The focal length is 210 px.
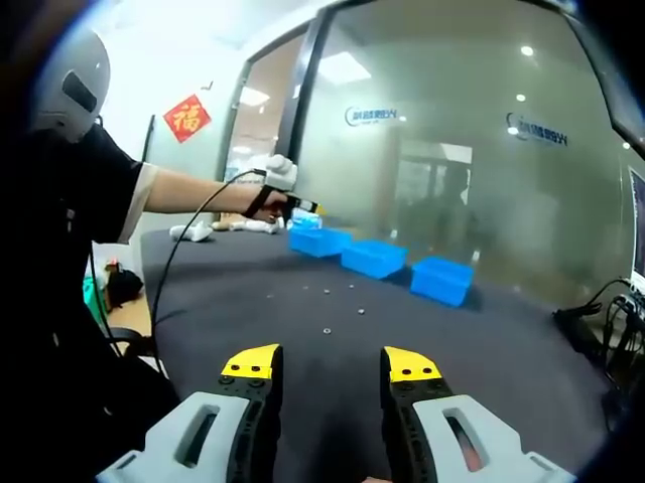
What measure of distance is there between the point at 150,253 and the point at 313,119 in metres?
0.92

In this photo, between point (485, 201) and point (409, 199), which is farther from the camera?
point (409, 199)

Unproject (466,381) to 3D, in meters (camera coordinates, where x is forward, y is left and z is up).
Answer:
(0.156, -0.138, -0.138)

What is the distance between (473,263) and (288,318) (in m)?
0.59

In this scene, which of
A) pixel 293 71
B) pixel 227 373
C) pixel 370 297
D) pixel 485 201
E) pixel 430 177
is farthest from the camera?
pixel 293 71

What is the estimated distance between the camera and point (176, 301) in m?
0.23

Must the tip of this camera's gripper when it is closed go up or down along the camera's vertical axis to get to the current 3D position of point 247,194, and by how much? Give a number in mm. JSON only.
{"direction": "up", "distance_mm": 168}

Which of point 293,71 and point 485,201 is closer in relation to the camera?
point 485,201

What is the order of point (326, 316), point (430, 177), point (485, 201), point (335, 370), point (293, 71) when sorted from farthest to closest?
point (293, 71) → point (430, 177) → point (485, 201) → point (326, 316) → point (335, 370)

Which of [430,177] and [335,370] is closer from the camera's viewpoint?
[335,370]

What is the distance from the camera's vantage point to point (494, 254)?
0.52 m

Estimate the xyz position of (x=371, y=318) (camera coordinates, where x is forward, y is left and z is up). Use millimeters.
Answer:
(283, -54, -98)

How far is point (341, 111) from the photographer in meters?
0.81

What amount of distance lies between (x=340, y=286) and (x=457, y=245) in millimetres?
445

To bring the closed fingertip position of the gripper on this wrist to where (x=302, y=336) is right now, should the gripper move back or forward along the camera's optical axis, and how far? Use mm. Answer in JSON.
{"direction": "forward", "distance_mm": 95}

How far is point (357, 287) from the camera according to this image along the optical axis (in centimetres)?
39.0

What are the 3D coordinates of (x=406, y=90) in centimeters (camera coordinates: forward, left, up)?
(61.7, -28.4, 61.1)

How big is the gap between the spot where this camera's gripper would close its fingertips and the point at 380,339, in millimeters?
127

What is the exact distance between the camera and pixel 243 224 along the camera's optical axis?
2.502 feet

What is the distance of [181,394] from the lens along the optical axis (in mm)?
103

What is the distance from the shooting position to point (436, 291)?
14.55 inches

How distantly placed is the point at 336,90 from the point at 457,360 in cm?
109.6

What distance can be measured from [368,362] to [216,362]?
0.15 m

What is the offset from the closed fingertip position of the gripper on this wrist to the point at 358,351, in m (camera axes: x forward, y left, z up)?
(0.080, -0.016, -0.055)

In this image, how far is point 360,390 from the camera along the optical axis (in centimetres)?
15.2

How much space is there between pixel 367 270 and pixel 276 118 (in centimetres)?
155.6

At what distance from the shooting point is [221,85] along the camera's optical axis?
127.0 cm
